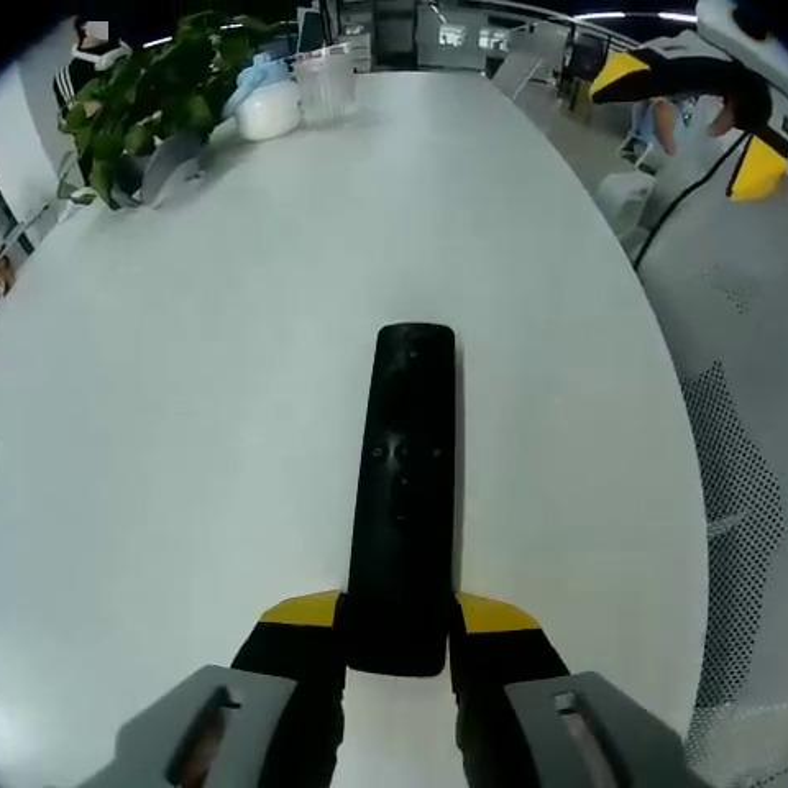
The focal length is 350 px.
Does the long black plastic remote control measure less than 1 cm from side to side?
no
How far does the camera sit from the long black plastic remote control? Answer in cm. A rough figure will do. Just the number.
10
